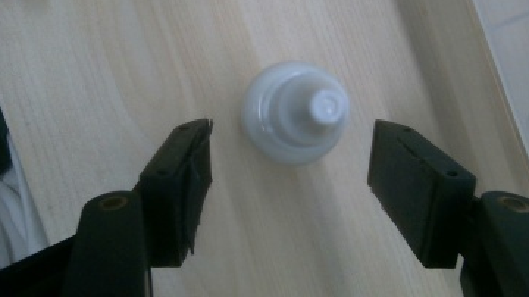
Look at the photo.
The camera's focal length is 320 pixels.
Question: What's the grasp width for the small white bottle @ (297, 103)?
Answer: 0.046 m, roughly.

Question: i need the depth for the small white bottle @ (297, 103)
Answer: Maybe 0.142 m.

